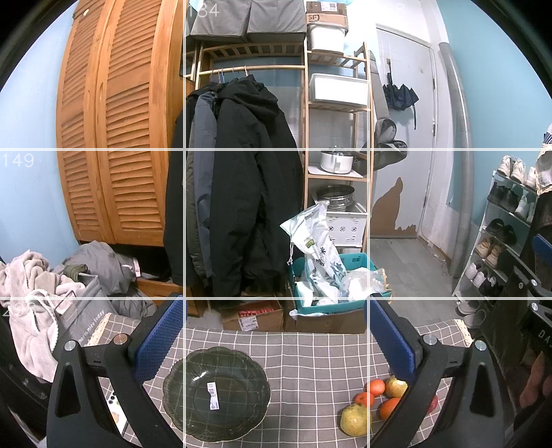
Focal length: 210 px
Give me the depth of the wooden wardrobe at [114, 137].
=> ~0.597 m
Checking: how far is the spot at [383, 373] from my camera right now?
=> ~0.395 m
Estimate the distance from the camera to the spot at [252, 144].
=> ~0.637 m
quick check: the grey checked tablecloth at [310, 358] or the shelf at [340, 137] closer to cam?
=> The grey checked tablecloth
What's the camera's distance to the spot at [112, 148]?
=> ~0.616 m
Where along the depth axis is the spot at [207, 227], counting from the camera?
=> ~0.665 m
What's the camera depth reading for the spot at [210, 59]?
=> ~0.791 m
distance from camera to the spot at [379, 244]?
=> ~1.723 m
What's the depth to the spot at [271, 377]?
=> ~0.401 m
